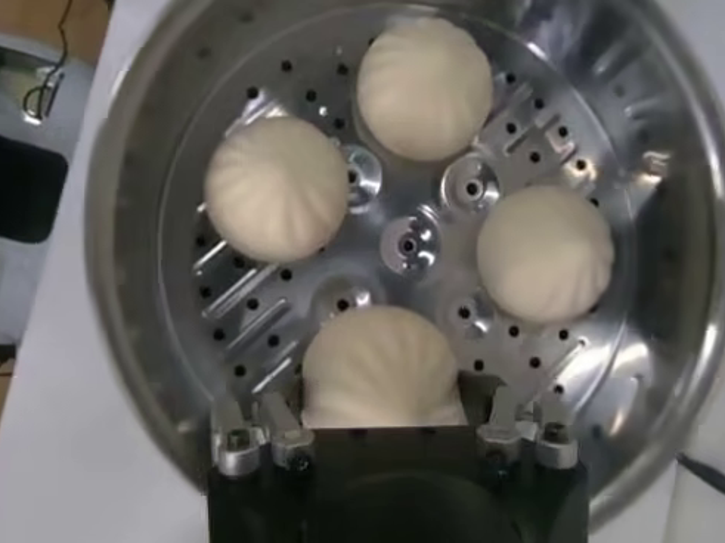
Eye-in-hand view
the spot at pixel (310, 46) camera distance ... 11 in
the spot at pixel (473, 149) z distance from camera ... 11 in
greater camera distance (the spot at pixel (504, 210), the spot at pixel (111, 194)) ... the spot at pixel (504, 210)
